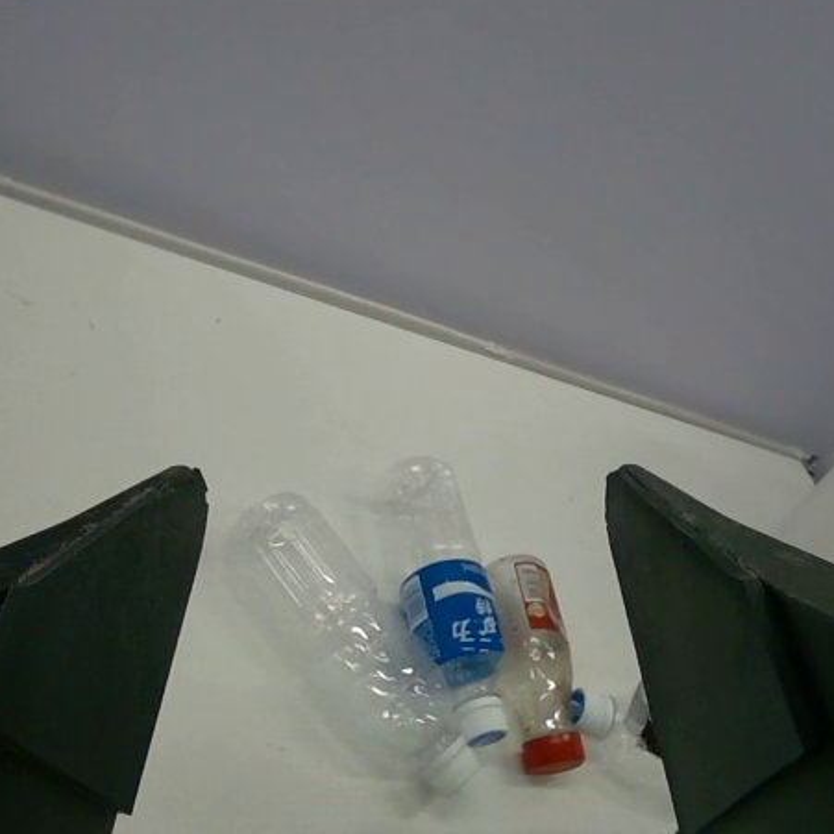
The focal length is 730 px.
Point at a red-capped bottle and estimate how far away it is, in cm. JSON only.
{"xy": [539, 657], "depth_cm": 50.1}
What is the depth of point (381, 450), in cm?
63.6
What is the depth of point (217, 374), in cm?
61.3
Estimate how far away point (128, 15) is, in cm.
60.2
